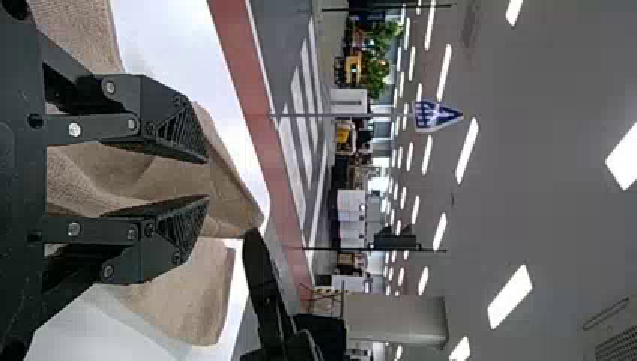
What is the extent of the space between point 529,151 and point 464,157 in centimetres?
197.2

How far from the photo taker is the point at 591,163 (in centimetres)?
235.7

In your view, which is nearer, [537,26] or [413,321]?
[537,26]

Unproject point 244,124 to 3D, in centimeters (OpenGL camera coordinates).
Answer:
(-14.9, 11.0, -65.0)

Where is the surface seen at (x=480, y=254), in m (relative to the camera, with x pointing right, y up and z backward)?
(2.243, -1.055, -4.502)

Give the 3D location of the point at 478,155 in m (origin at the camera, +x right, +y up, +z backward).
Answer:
(2.323, 0.341, -4.713)

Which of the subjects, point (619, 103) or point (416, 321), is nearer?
point (619, 103)

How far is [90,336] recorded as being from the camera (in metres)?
0.304

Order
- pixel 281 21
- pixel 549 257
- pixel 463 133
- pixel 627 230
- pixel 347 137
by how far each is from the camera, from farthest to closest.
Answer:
pixel 347 137, pixel 463 133, pixel 281 21, pixel 549 257, pixel 627 230

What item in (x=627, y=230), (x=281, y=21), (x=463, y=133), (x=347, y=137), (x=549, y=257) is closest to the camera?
(x=627, y=230)

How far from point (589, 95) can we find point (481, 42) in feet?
8.930

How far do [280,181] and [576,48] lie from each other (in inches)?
125.41

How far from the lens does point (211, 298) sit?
496mm

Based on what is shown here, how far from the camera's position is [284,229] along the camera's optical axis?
4448 mm

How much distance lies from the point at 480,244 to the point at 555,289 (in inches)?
70.88

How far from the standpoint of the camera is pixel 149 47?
1.227 feet

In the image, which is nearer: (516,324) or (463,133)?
(516,324)

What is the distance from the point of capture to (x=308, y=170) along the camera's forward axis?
6093 mm

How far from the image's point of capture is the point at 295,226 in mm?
5073

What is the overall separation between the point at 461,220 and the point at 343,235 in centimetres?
429.0

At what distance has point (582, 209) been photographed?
7.989 ft

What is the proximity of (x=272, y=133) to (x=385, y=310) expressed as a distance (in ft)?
14.086

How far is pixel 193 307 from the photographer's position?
0.456 m
